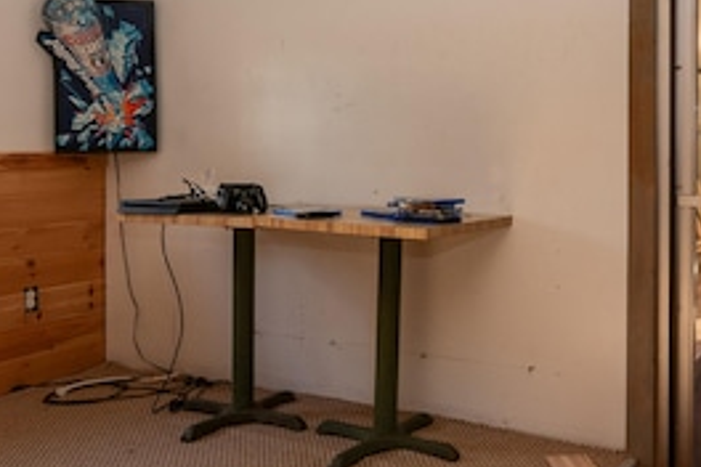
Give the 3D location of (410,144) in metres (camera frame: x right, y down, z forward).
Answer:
(0.24, -0.35, 3.26)

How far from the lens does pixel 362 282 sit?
3.51 m

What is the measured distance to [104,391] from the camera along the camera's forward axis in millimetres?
3961

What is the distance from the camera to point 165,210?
3259 millimetres

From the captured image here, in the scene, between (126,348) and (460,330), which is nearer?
(460,330)

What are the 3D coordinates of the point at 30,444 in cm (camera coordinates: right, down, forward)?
(-111, 73, 337)

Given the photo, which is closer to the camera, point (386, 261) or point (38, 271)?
point (386, 261)

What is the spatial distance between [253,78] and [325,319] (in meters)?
1.07

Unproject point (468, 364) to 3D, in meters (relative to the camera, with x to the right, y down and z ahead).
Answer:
(0.46, 0.49, 3.20)

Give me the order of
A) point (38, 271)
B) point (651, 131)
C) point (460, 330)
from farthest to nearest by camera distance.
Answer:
1. point (38, 271)
2. point (460, 330)
3. point (651, 131)

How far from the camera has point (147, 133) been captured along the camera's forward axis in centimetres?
403

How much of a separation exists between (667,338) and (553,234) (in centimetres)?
52

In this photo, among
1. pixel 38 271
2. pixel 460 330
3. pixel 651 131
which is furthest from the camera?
pixel 38 271

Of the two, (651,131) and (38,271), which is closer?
(651,131)

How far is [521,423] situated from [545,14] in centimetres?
147

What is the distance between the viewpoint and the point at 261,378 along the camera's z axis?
3.86 meters

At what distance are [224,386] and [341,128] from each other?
128cm

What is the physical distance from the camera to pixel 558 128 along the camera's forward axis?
2.87 metres

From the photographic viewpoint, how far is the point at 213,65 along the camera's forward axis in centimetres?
382

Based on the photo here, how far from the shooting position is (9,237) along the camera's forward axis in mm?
3961

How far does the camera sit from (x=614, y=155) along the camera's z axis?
275cm

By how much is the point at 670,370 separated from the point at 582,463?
42 centimetres

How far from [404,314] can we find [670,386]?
1053 mm
